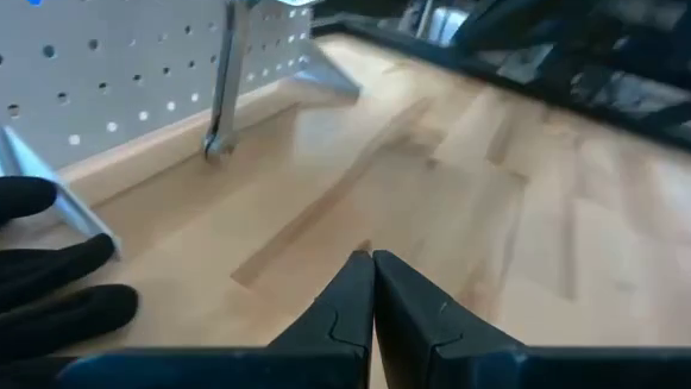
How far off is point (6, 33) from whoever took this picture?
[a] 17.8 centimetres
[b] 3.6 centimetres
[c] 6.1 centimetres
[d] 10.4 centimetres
[a]
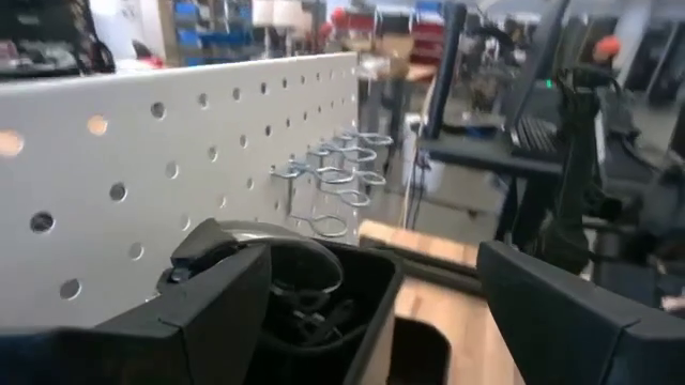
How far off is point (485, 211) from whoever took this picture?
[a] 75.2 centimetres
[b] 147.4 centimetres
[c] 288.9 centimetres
[c]
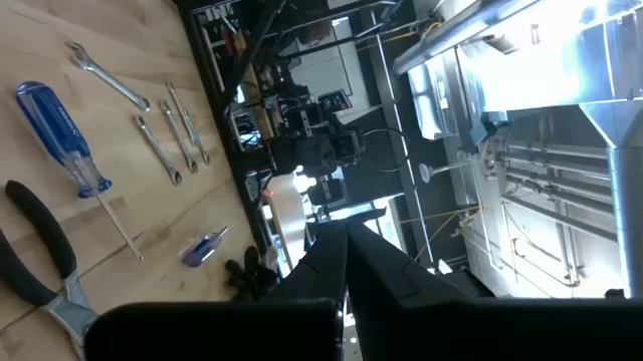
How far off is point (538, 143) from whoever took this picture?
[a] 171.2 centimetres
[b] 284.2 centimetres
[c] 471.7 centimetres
[b]
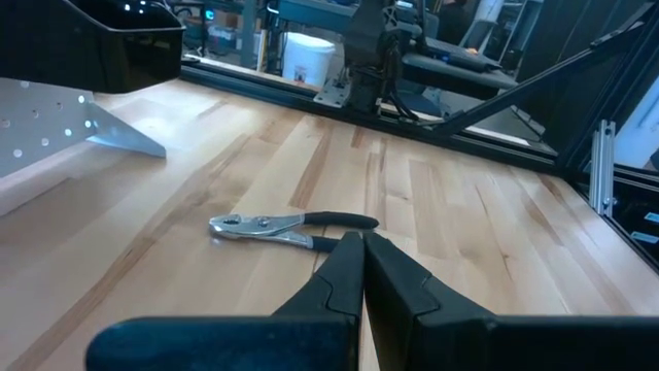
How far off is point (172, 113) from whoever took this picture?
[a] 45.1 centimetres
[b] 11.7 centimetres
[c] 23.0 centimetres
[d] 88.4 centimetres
[a]
